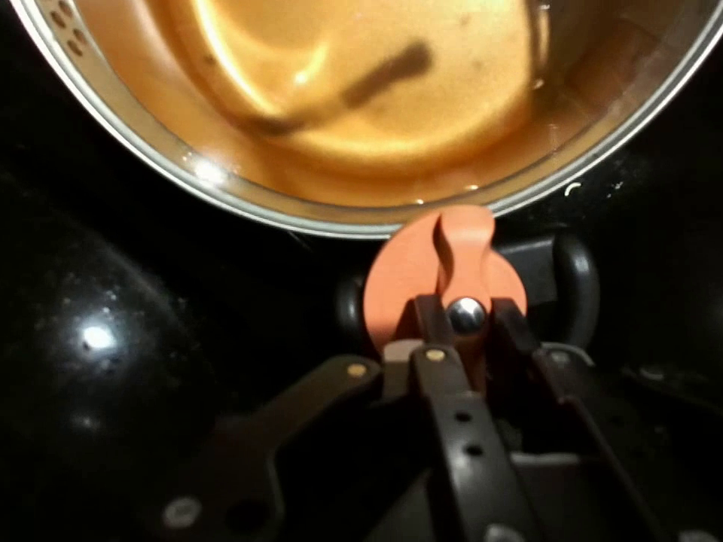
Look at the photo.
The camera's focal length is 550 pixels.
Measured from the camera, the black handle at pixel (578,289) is 6.8 in away.
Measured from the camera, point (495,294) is 6.5 in away.
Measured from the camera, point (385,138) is 11.7 in away.
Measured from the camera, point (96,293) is 6.2 in away.
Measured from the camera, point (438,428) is 3.7 in away.
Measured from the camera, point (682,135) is 11.7 in away.
